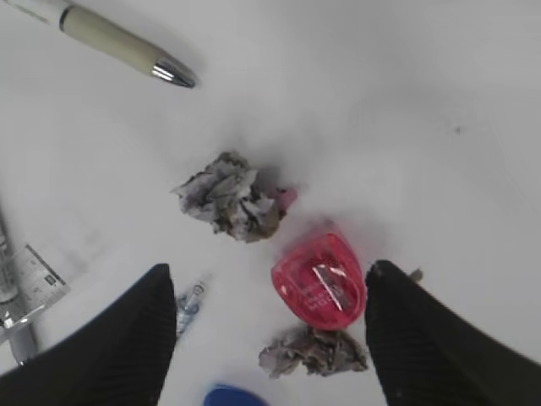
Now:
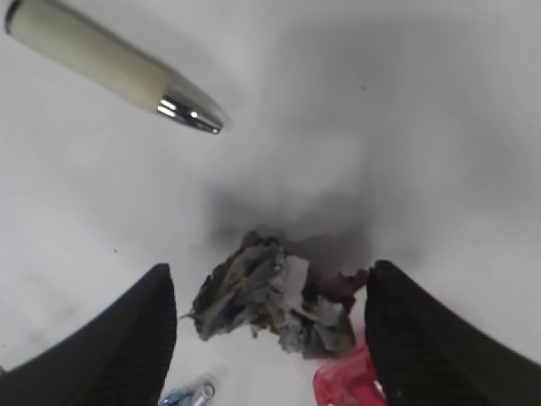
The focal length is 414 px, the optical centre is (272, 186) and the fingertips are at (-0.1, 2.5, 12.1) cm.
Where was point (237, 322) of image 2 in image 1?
[206, 209]
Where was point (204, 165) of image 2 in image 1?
[185, 109]
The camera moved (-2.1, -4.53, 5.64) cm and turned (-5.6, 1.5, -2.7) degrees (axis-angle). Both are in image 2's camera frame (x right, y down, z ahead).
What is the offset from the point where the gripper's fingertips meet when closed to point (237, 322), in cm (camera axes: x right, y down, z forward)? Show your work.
In image 1: (206, 209)
Lens distortion: small
With the camera's turn undone = (206, 209) rotated by (5.6, -1.5, 2.7) degrees = (195, 165)
Disparity in y = 165 − 322 = -157 px
Pixels from centre = 165 − 186 = -21 px
Depth = (focal length × move down − pixels from centre × move ahead) / disparity = (414 × (-4.53) − (-21) × 5.64) / (-157) = (-1875.42 − (-118.44)) / (-157) = -1756.98 / (-157) = 11.2 cm
Right of the camera = (x − centre x) × depth / focal length = (237 − 272) × 11.2 / 414 = -0.9 cm
Down from the camera = (y − centre y) × depth / focal length = (322 − 186) × 11.2 / 414 = 3.7 cm
Offset = (right, down, depth) − fingertips = (-0.9, 3.7, 11.2) − (-0.1, 2.5, 12.1) = (-0.8, 1.2, -0.9) cm
Would the fingertips close on that exact spot? yes
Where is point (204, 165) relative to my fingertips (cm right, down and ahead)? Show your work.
In image 1: (185, 109)
Lens distortion: small
With the camera's turn undone = (185, 109) rotated by (5.6, -1.5, 2.7) degrees = (176, 61)
Disparity in y = 61 − 165 = -104 px
Pixels from centre = 61 − 186 = -125 px
Depth = (focal length × move down − pixels from centre × move ahead) / disparity = (414 × (-4.53) − (-125) × 5.64) / (-104) = (-1875.42 − (-705)) / (-104) = -1170.42 / (-104) = 11.3 cm
Right of the camera = (x − centre x) × depth / focal length = (204 − 272) × 11.3 / 414 = -1.9 cm
Down from the camera = (y − centre y) × depth / focal length = (165 − 186) × 11.3 / 414 = -0.6 cm
Offset = (right, down, depth) − fingertips = (-1.9, -0.6, 11.3) − (-0.1, 2.5, 12.1) = (-1.8, -3.1, -0.8) cm
Would the fingertips close on that exact spot? no
